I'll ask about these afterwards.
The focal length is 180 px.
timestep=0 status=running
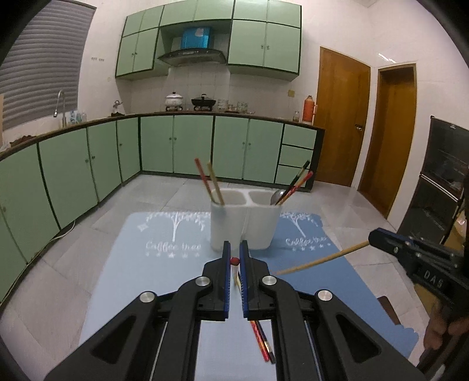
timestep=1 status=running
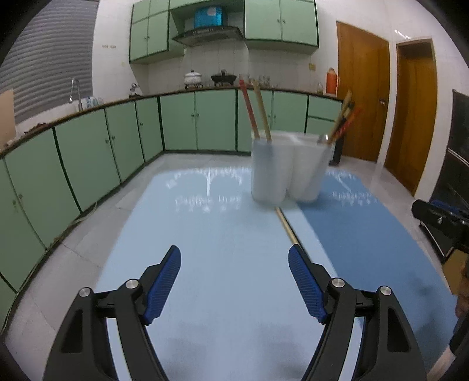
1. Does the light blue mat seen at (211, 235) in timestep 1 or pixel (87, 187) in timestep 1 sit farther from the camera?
Pixel (87, 187) in timestep 1
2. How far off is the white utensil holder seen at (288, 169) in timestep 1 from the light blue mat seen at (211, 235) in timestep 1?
0.17 m
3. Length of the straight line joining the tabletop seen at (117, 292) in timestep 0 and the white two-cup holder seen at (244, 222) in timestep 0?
0.29 m
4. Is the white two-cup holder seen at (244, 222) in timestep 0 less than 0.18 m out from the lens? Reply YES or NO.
NO
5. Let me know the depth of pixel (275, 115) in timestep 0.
2.15 m
